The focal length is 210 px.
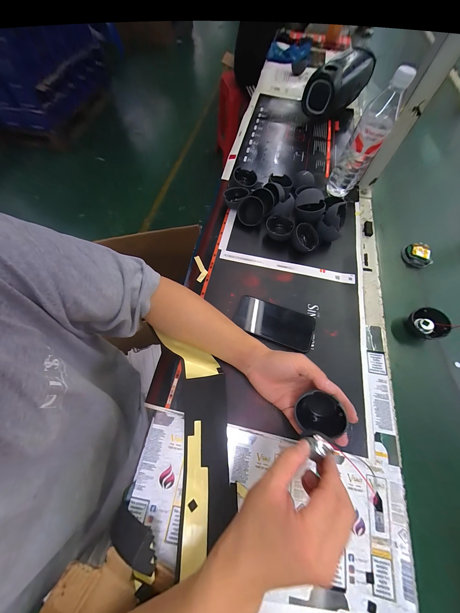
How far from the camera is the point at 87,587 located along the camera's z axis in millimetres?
247

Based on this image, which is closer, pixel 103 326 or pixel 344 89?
pixel 103 326

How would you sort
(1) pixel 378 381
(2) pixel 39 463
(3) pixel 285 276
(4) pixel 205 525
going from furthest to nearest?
(3) pixel 285 276, (1) pixel 378 381, (4) pixel 205 525, (2) pixel 39 463

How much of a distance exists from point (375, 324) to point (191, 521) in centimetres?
43.3

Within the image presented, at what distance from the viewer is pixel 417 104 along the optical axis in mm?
414

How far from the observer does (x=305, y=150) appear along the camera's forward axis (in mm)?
636

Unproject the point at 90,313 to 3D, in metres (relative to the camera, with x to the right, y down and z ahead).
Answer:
(-0.181, 0.009, 0.272)

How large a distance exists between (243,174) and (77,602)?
772mm

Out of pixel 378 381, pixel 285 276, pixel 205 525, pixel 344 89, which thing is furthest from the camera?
pixel 344 89

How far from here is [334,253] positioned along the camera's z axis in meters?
0.48

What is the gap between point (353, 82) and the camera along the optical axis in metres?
0.66

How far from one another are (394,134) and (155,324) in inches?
25.56

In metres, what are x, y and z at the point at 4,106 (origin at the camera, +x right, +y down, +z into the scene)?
(-1.616, -1.433, 1.503)

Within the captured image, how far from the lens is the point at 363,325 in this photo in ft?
1.31

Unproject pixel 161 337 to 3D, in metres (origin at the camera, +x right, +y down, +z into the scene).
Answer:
(-0.123, 0.055, 0.377)

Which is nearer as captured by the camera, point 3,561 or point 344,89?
point 3,561

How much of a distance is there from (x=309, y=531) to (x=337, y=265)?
434mm

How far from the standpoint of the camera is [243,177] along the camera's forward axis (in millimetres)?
540

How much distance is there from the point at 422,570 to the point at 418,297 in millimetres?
567

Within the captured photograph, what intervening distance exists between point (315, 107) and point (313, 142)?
0.12 metres

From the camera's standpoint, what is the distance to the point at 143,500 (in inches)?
11.42

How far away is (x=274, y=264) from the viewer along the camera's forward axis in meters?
0.46
